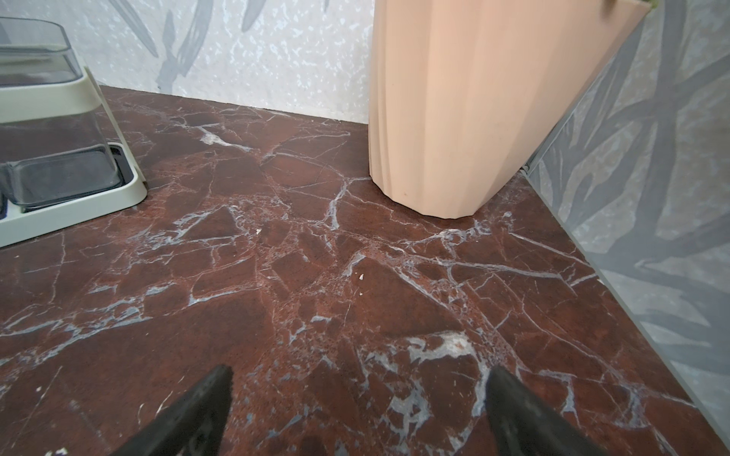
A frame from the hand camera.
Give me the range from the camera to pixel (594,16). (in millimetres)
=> 145 mm
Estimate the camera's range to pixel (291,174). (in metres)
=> 0.30 m
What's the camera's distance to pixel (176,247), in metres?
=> 0.21 m
